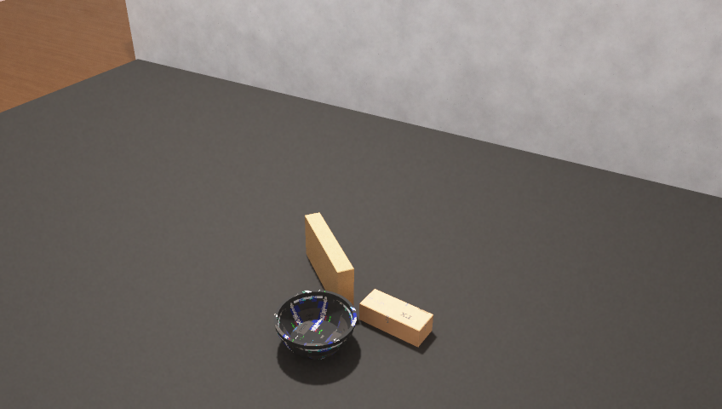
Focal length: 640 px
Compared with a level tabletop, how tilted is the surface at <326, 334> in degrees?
0
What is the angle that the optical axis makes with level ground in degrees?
32
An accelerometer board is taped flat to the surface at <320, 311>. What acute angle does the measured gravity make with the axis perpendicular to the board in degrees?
60
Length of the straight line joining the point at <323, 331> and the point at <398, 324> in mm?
90
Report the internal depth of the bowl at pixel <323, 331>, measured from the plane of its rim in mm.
33
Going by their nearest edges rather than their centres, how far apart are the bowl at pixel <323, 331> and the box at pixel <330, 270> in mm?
8
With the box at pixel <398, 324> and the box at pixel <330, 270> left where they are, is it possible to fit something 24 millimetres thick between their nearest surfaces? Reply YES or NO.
NO
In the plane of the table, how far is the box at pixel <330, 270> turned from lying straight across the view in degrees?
69
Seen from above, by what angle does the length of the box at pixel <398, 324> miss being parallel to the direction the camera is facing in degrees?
57
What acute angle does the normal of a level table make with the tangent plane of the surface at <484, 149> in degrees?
90
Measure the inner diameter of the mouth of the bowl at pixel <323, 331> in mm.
87
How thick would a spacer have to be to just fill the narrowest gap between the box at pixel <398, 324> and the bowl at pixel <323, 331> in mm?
19
